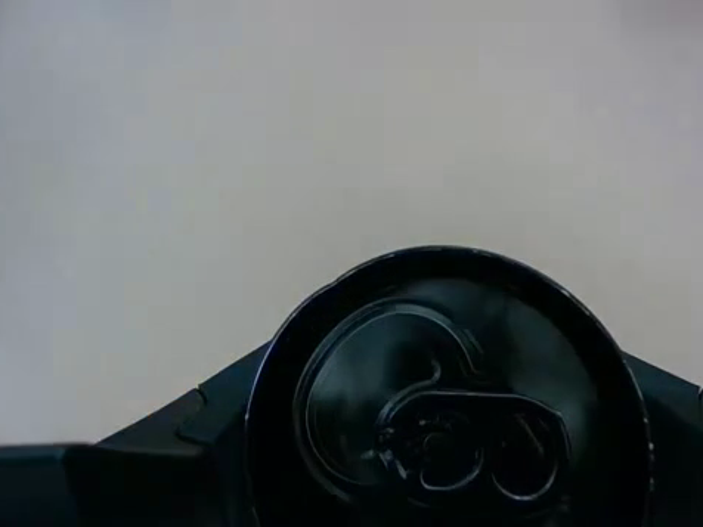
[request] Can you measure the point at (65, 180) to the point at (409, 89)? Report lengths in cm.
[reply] 21.1
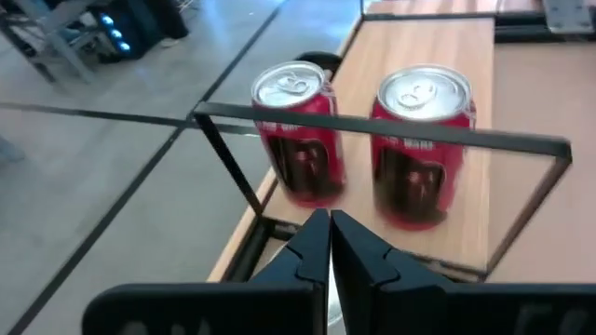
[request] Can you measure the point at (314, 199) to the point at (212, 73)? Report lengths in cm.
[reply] 240.8
